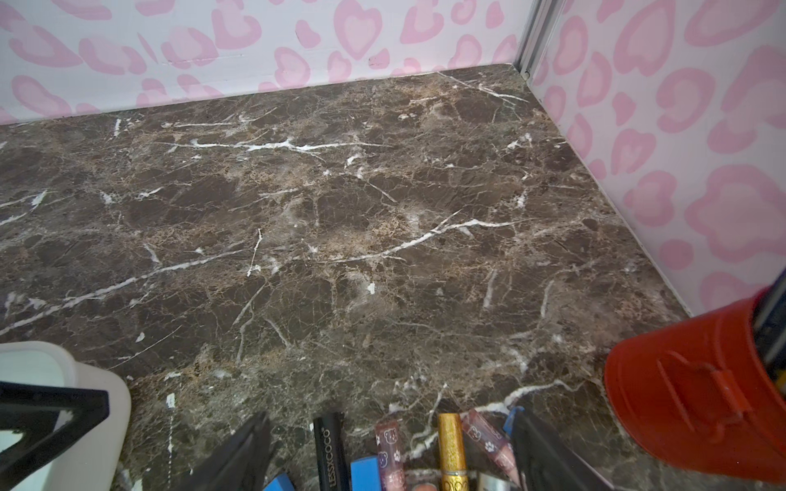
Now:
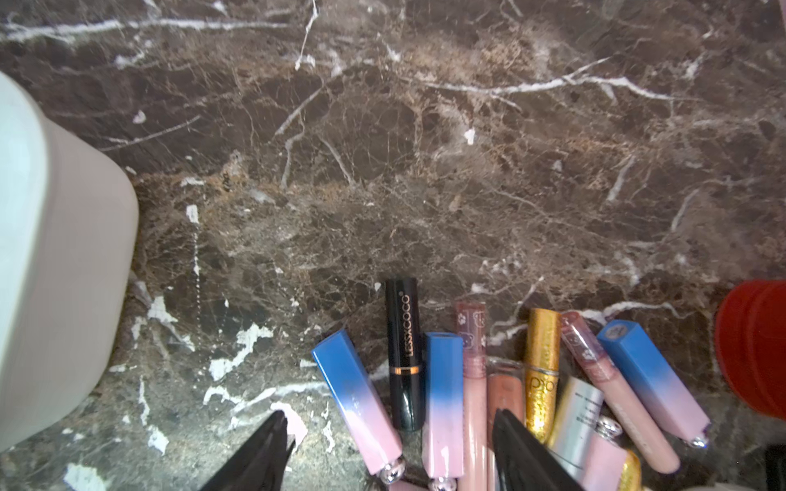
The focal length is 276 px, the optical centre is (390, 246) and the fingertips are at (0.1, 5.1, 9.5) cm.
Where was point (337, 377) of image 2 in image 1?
out of view
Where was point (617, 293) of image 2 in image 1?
[512, 381]
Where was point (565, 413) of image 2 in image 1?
out of view
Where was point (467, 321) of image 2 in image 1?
[381, 441]
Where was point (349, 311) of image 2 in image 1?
[290, 455]
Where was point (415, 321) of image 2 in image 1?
[337, 451]
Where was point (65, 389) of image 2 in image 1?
out of view
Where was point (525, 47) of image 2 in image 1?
[401, 219]
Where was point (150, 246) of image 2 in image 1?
[137, 436]
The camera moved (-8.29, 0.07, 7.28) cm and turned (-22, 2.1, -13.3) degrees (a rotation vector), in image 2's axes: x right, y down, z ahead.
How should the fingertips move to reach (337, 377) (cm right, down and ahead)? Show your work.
Match in image 1: out of view, so can't triangulate
Estimated depth ≈ 15.2 cm
Right of the camera ≈ -2.9 cm
Down from the camera ≈ 6.8 cm
From the fingertips = (right, down, depth) − fingertips = (-2.9, 6.8, 15.2) − (0.1, 5.1, 9.5) = (-3.0, 1.7, 5.7) cm
Between the fingers? no
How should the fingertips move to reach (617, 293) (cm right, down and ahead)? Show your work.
Match in image 1: (512, 381)
Lens distortion: small
With the camera's turn undone = (512, 381) rotated by (22, -2.1, 13.3) degrees = (469, 285)
Parallax in x = 469 − 617 = -148 px
Pixels from centre = 469 − 390 = 79 px
Depth = (focal length × move right − pixels from centre × move ahead) ÷ parallax = (276 × (-8.29) − 79 × 7.28) ÷ (-148) = (-2288.04 − 575.12) ÷ (-148) = -2863.16 ÷ (-148) = 19.3 cm
Right of the camera ≈ 15.9 cm
Down from the camera ≈ 3.1 cm
From the fingertips = (right, down, depth) − fingertips = (15.9, 3.1, 19.3) − (0.1, 5.1, 9.5) = (15.8, -2.0, 9.8) cm
Between the fingers? no
